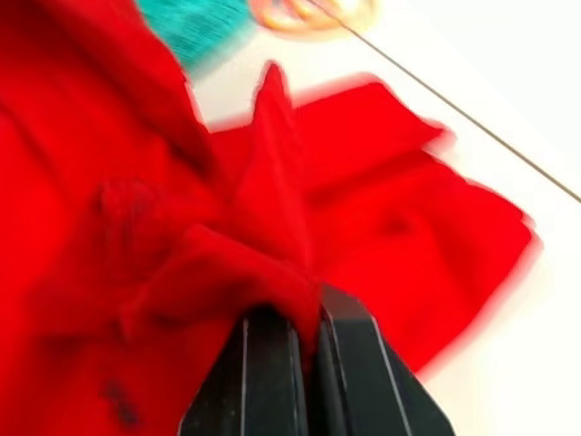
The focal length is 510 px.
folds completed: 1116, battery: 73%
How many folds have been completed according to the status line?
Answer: 1116 folds
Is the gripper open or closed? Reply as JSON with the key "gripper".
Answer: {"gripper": "closed"}
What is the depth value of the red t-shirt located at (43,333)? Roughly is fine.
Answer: 6 inches.
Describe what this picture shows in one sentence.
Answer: A dark gripper is pinching a piece of bright red fabric above a white surface, with a blurry teal item and an orange-and-yellow item near the top edge.
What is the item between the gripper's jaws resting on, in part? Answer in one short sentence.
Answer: Part of the red cloth is resting on the white surface.
